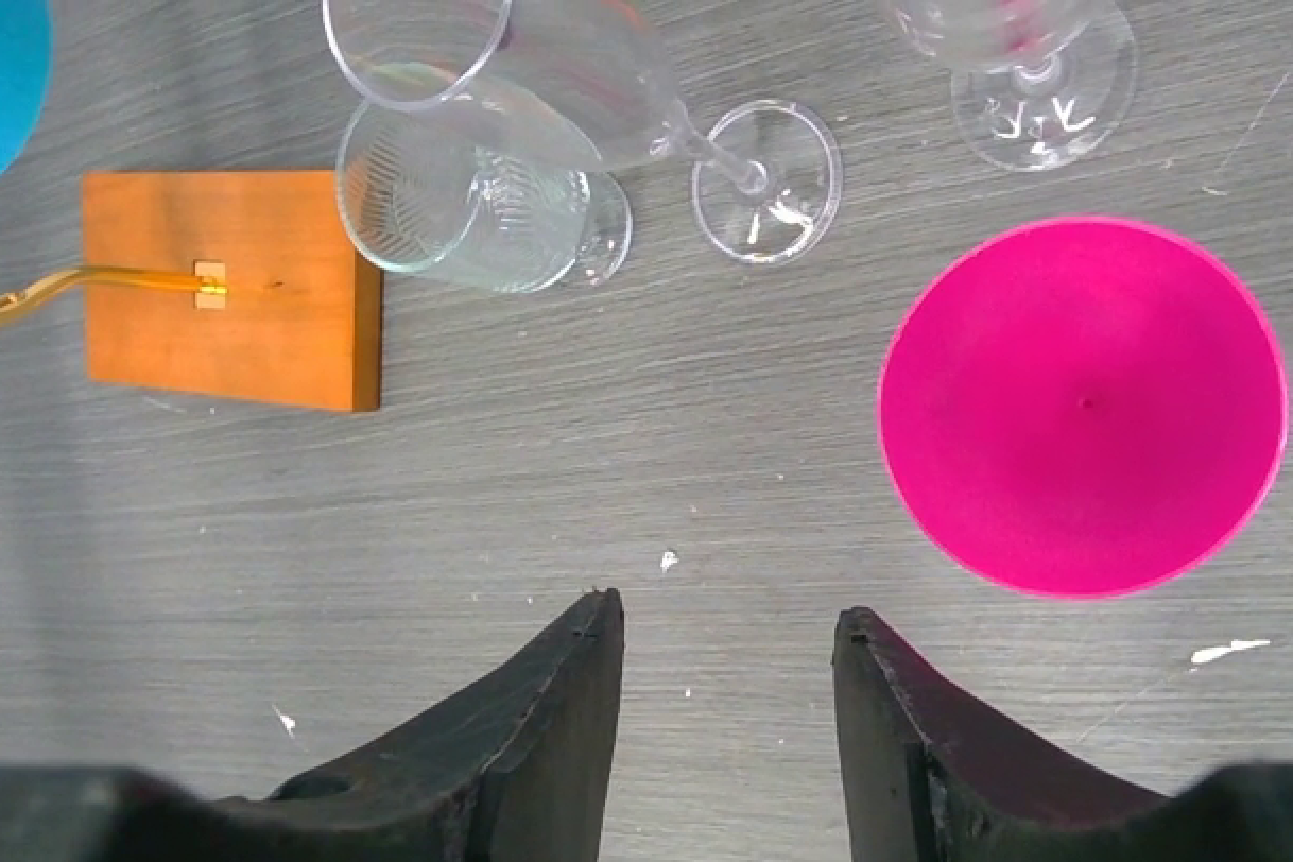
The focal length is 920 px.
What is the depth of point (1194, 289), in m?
0.185
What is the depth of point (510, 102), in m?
0.210
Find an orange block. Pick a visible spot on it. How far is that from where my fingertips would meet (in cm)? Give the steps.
Where the fingertips would meet: pixel (723, 616), depth ~ 14.9 cm
Orange block: pixel (283, 349), depth ~ 48.0 cm
Forward = object depth - fingertip depth = 48.0 - 14.9 = 33.1 cm
Right of the fingertips ~ -23.8 cm
Down from the fingertips ~ -10.2 cm
Straight-line distance = sqrt(forward**2 + right**2 + down**2) = sqrt(33.1**2 + (-23.8)**2 + (-10.2)**2) = 42.0 cm
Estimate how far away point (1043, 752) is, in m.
0.082
